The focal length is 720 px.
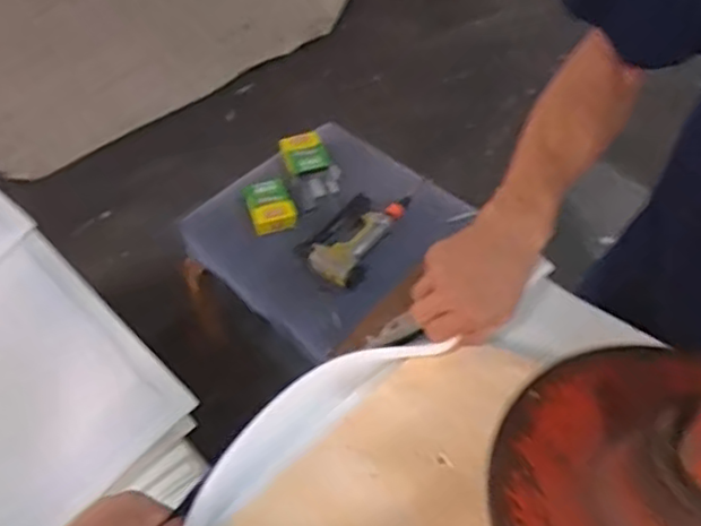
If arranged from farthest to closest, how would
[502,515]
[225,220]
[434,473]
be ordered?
1. [225,220]
2. [434,473]
3. [502,515]

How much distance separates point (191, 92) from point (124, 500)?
249.5 cm

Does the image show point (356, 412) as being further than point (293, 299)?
No

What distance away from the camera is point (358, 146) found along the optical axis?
145.2 cm

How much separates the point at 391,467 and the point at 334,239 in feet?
2.503

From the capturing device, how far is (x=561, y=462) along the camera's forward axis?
29.8 centimetres

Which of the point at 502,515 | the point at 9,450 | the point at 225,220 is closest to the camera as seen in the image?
the point at 502,515

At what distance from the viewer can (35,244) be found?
1.361m

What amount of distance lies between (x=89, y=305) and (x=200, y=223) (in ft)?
0.855

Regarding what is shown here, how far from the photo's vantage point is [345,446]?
0.606 metres

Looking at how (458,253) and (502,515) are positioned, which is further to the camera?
(458,253)

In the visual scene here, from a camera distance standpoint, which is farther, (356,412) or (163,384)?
(163,384)

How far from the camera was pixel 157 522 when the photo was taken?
1.820 ft

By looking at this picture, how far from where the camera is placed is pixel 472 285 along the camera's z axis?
2.035ft

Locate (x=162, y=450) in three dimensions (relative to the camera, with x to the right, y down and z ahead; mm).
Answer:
(-333, 333, 1249)

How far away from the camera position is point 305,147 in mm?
1451

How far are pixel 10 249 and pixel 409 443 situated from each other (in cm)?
104.2

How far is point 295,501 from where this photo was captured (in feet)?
1.876

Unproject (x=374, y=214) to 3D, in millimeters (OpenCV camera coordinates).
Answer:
(45, -92, 1359)

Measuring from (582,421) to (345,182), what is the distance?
1147 millimetres

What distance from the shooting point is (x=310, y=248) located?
51.41 inches

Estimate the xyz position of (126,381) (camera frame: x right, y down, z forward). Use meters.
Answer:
(-0.403, 0.213, 1.262)

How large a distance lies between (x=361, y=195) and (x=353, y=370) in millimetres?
795
